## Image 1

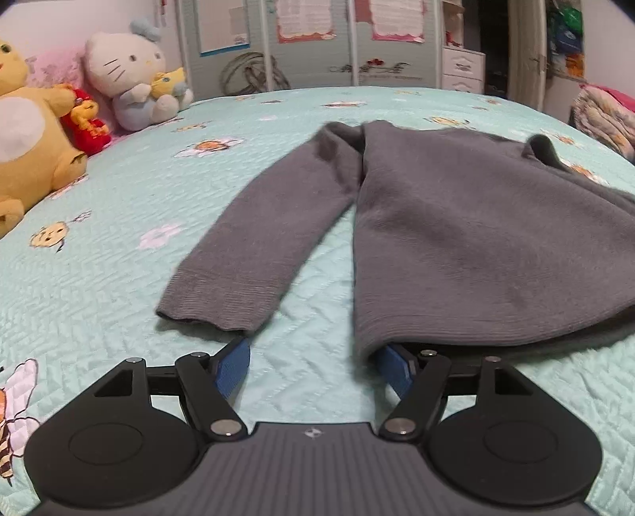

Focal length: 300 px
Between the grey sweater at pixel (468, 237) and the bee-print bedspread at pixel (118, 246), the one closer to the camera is the grey sweater.
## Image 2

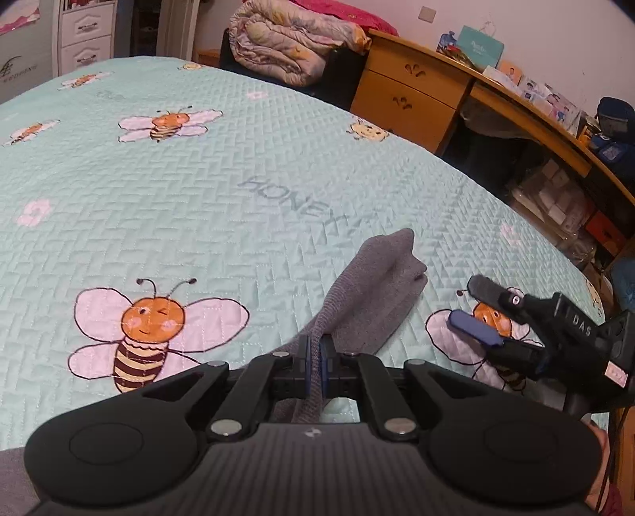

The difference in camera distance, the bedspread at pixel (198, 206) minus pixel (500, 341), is 6 centimeters.
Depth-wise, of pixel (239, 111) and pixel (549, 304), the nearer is pixel (549, 304).
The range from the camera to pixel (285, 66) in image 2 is 102 centimeters.
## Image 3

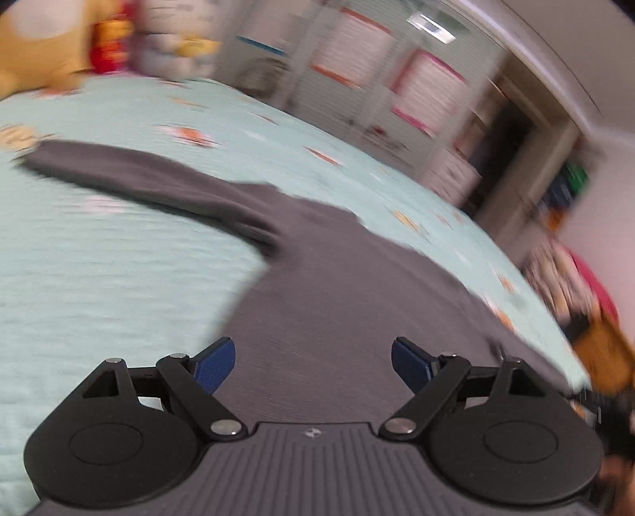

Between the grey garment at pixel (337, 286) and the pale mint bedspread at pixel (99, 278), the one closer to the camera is the pale mint bedspread.
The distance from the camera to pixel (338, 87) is 201 centimeters.
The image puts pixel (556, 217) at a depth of 212 centimeters.
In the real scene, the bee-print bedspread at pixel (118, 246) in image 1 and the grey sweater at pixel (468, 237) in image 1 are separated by 35 centimeters, point to point.
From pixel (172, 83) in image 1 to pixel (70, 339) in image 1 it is 126 centimeters.
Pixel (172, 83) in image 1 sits 99 centimeters from the camera.
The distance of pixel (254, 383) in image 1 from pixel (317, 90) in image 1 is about 136 centimeters.
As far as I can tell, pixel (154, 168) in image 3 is 32 centimeters from the camera.
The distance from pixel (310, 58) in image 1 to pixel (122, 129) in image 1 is 157 centimeters.
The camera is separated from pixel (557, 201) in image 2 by 89 centimeters.
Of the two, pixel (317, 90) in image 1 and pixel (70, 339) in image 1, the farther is pixel (317, 90) in image 1.
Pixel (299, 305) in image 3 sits 28 centimeters from the camera.
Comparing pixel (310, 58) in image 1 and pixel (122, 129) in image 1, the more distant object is pixel (310, 58) in image 1.
